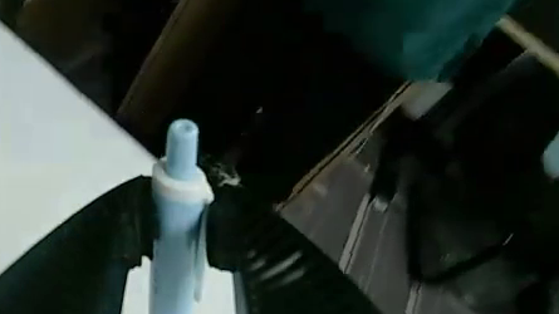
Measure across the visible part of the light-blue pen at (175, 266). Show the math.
Actual size ~ 1.3 cm
Opposite edges: (151, 266), (204, 268)
Size in pixels = sqrt((204 - 151)**2 + (268 - 266)**2) = 53 px
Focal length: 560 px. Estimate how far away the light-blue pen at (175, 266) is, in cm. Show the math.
Depth = focal length * actual size / size in pixels = 560 * 1.3 / 53 = 13.7 cm
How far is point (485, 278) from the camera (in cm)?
192.4
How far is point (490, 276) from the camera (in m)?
1.942
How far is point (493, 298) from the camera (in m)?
1.879
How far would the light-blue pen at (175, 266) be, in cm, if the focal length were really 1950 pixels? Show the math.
Depth = focal length * actual size / size in pixels = 1950 * 1.3 / 53 = 47.8 cm
